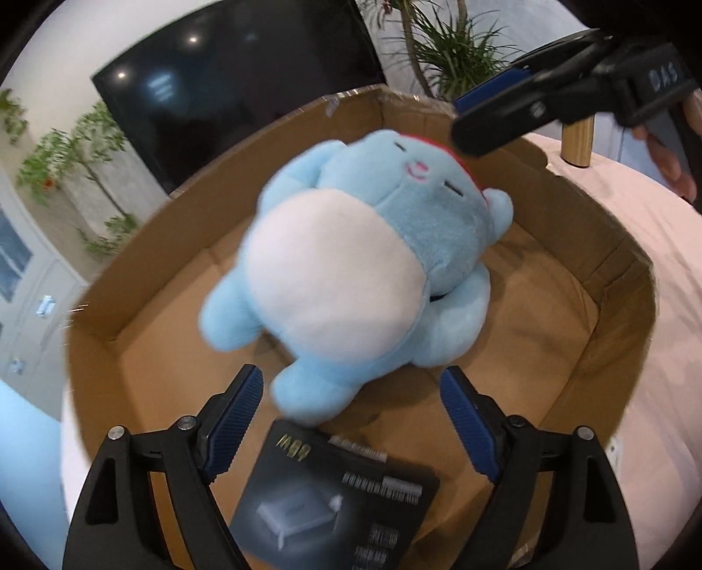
Query: Which is the more faraway one, pixel (525, 355) or pixel (460, 91)?
Result: pixel (460, 91)
Query: Which is the more faraway one, pixel (404, 412) or pixel (185, 342)?
Result: pixel (185, 342)
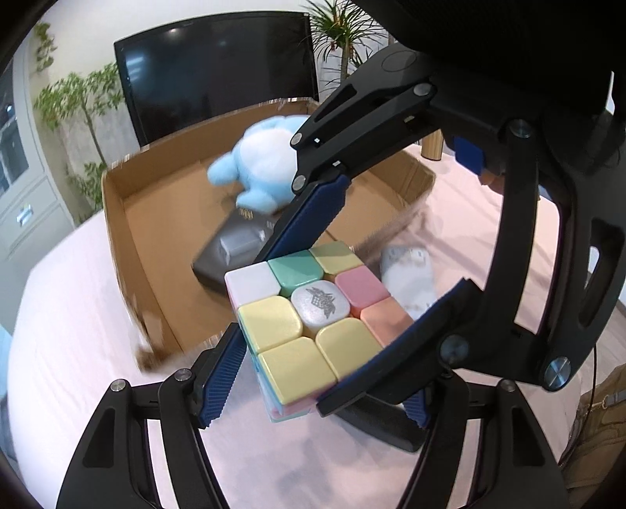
Query: Which is the more faraway one, pixel (184, 109) or pixel (365, 441)?
Result: pixel (184, 109)
Query: Which is the more faraway one, pixel (310, 61) or pixel (118, 320)?
Result: pixel (310, 61)
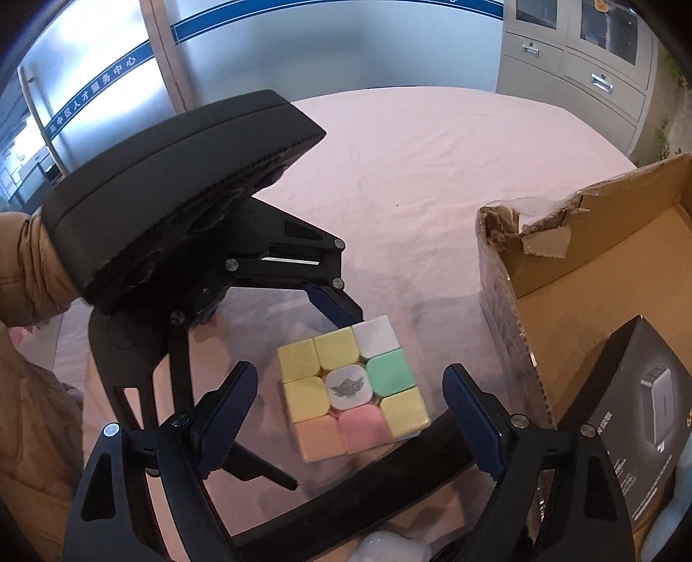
Query: Which is the more faraway one, pixel (223, 324) or pixel (304, 234)?
Result: pixel (223, 324)
